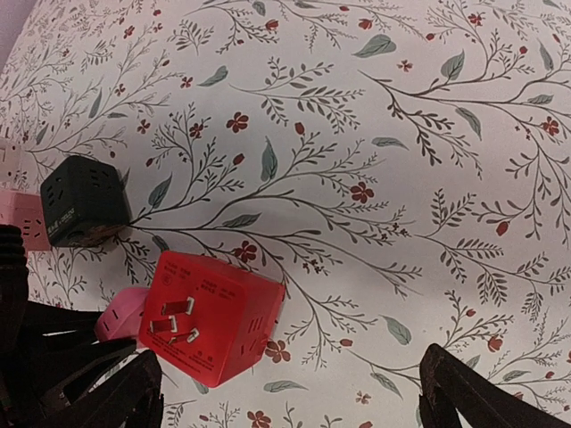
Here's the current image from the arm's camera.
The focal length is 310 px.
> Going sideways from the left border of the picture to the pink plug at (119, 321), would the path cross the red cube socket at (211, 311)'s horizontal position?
no
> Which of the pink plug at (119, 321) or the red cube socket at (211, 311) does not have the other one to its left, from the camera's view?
the pink plug
